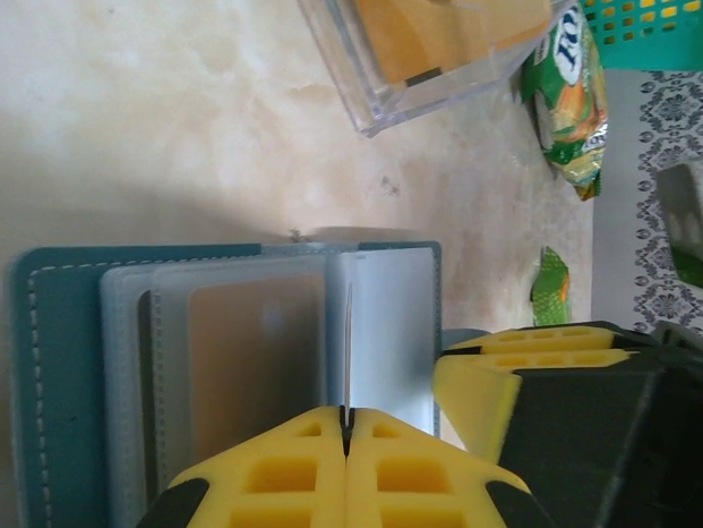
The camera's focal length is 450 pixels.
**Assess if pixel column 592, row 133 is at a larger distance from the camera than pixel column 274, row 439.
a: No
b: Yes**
b

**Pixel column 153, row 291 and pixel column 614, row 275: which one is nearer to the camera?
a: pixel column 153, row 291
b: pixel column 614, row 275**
a

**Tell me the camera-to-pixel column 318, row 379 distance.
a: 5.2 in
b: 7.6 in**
a

